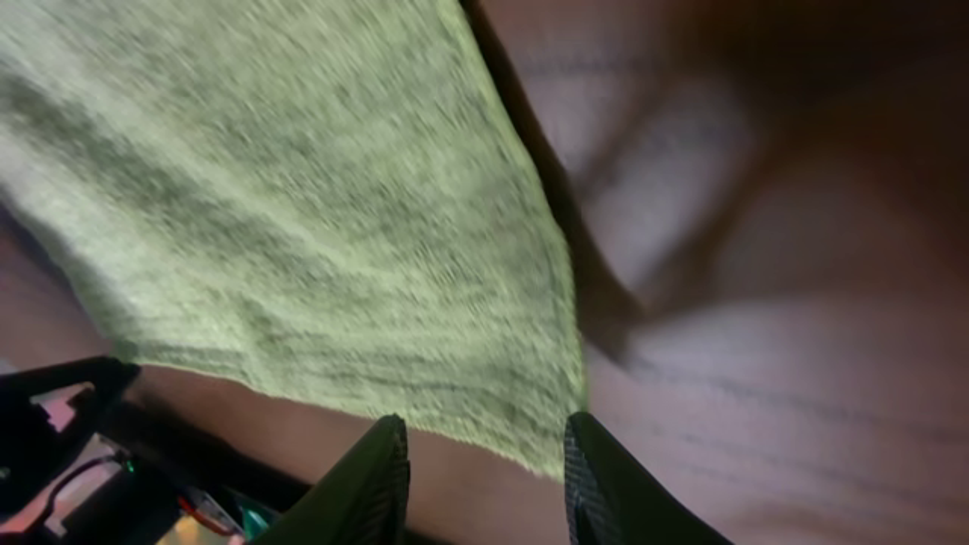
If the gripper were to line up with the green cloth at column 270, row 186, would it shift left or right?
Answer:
Hmm, left.
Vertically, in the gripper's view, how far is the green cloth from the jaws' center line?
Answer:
You need 40 millimetres up.
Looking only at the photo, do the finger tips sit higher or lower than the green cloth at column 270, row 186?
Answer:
In the photo, the finger tips appear lower than the green cloth at column 270, row 186.
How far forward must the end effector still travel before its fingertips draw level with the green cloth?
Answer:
46 millimetres from the fingertips.
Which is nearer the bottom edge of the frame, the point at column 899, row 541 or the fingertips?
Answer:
The point at column 899, row 541 is nearer the bottom of the frame than the fingertips.
